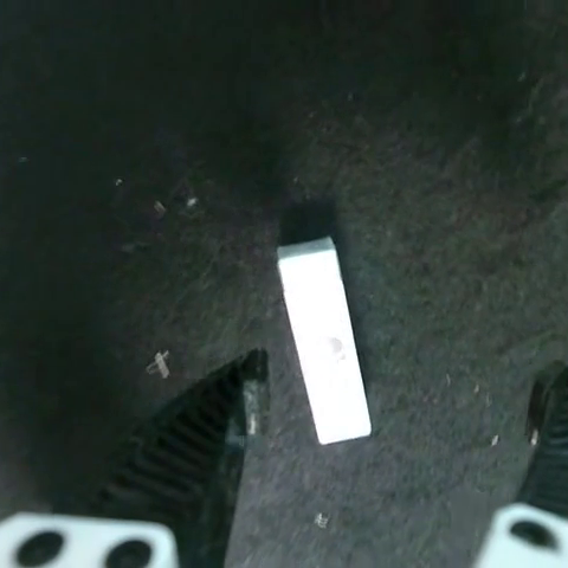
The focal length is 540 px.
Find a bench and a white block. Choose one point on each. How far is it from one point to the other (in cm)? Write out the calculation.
Bench: pixel (65, 178), depth ≈ 15.8 cm
White block: pixel (324, 341), depth ≈ 16.5 cm
Difference in the image plane ≈ 9.1 cm
Depth difference = 16.5 − 15.8 = 0.7 cm
Total distance = √(difference in the image plane² + depth difference²) = √(9.1² + 0.7²) = 9.1 cm
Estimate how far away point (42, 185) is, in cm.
15.8
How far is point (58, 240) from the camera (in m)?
0.16
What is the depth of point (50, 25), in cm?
14.6
